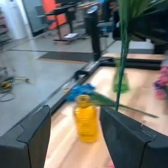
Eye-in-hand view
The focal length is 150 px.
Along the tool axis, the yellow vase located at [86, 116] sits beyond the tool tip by 9.3 in.
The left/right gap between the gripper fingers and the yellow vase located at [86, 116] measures 1.9 in to the right.
